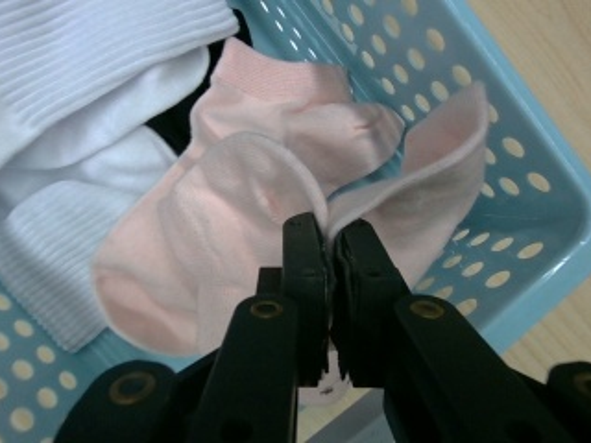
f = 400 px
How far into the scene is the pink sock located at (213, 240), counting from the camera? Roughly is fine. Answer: It's 15 cm away.
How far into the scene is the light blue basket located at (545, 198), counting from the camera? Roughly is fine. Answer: It's 14 cm away.
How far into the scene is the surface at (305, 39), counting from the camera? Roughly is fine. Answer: It's 20 cm away.
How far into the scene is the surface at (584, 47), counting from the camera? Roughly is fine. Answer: It's 21 cm away.
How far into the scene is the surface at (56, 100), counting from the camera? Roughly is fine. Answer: It's 16 cm away.
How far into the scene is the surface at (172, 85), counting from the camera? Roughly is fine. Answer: It's 16 cm away.
